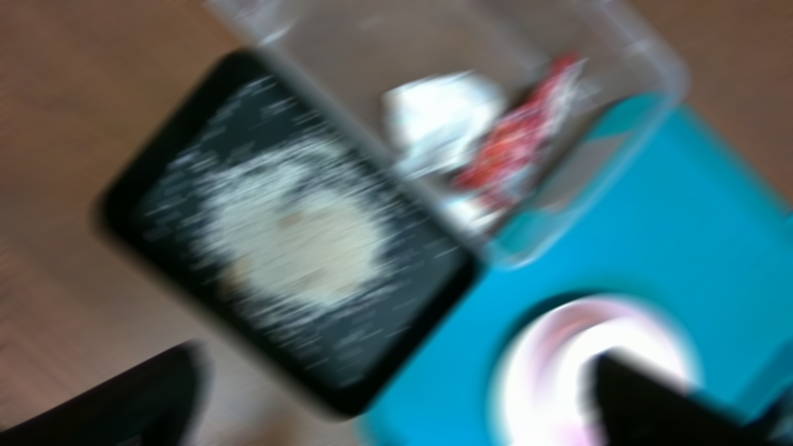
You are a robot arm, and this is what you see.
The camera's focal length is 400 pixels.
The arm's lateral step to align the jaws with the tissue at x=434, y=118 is 3 cm to the right.
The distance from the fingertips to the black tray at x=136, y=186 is 32 cm.
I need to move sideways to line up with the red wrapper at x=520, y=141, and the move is 10 cm to the right.
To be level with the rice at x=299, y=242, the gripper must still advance 24 cm.
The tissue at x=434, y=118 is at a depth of 32 cm.
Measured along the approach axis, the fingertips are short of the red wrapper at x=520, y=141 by 26 cm.
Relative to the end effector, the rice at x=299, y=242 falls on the left.
